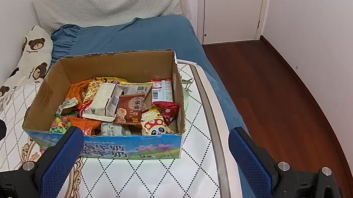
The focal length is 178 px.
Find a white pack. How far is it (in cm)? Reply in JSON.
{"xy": [101, 100], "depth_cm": 38.0}
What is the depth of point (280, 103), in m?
1.256
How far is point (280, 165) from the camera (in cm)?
6.3
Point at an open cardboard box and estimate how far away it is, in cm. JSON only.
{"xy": [47, 94], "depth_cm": 39.4}
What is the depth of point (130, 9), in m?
1.528
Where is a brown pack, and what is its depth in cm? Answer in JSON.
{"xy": [129, 109], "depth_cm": 37.2}
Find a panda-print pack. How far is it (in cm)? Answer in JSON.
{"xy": [154, 125], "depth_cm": 35.5}
